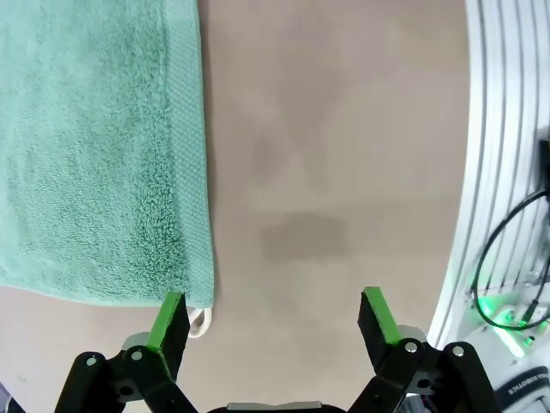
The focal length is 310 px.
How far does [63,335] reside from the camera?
0.775 ft

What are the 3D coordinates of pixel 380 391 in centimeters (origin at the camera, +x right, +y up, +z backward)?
(3.1, -5.1, -7.6)

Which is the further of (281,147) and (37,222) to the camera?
(37,222)

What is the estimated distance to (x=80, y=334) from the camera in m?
0.23

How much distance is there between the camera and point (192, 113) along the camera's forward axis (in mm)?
156

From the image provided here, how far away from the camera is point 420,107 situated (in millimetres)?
152

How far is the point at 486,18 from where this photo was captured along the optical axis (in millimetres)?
234

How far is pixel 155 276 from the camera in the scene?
0.650 feet

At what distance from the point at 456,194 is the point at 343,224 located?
0.08 metres

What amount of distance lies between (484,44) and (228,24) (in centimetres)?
28.6

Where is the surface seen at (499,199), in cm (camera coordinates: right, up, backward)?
(28.1, 1.6, -31.6)

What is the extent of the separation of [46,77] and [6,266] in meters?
0.18

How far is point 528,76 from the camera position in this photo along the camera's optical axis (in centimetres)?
25.4

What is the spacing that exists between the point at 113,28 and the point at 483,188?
15.31 inches

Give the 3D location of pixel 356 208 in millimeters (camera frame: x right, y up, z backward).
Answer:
(48, 2, -177)

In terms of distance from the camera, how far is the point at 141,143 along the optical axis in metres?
0.16

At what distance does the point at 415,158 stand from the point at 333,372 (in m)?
0.18

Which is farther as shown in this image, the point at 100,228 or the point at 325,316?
the point at 325,316

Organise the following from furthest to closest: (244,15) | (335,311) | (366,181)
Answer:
(335,311) → (366,181) → (244,15)

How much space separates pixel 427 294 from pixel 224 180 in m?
0.16

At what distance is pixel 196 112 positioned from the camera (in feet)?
0.51

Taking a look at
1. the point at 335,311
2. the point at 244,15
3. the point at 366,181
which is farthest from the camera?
the point at 335,311

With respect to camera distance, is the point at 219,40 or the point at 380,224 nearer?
the point at 219,40
